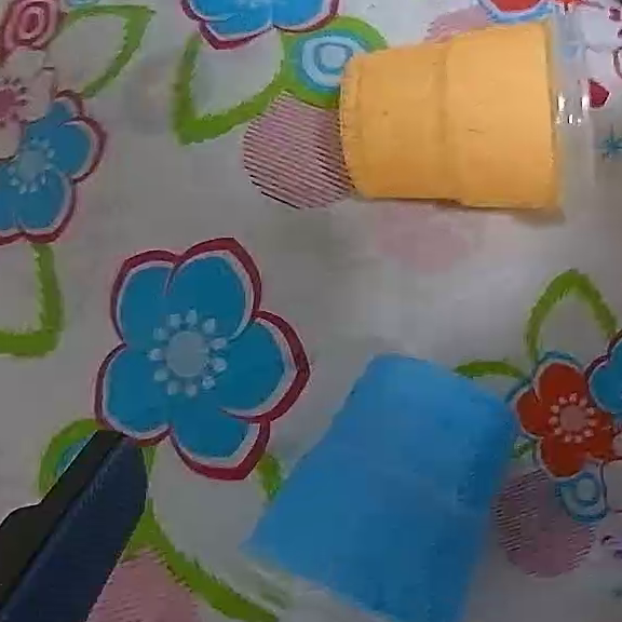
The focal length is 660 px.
Prompt: Where, right or left, would the orange cup at (x=455, y=130) be in a left-right mirrored copy of the picture?
Response: left

Prompt: Suppose a toy car drives from the orange cup at (x=455, y=130) straight to the photo's right side. Does it have to cross the middle of the photo?
Response: no

Prompt: Rotate this image 180 degrees: would the orange cup at (x=455, y=130) then appear lower than the blue cup at (x=390, y=518)?
Response: yes

